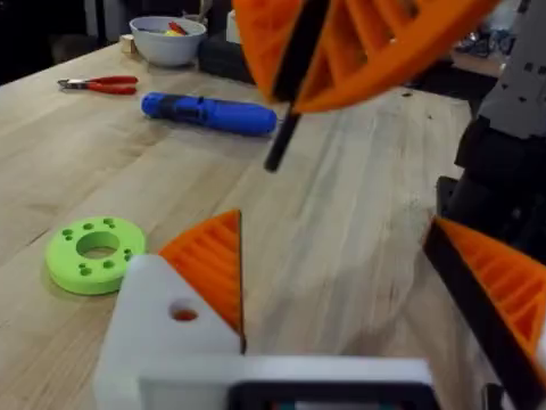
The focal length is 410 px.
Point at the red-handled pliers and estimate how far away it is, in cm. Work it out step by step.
Pixel: (117, 84)
Endpoints: (59, 85), (132, 85)
Size in pixels = 132 - 59 = 73 px
Actual size ≈ 12.1 cm
Distance = focal length · actual size / size in pixels = 410 · 12.1 / 73 = 68.0 cm
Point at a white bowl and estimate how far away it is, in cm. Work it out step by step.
Pixel: (170, 51)
Endpoints: (135, 41), (199, 41)
Size in pixels = 199 - 135 = 64 px
Actual size ≈ 12.2 cm
Distance = focal length · actual size / size in pixels = 410 · 12.2 / 64 = 78.2 cm
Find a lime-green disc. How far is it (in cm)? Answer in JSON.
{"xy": [89, 275], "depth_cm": 35.5}
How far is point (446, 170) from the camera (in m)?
0.61
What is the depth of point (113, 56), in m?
0.87
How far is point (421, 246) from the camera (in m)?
0.46
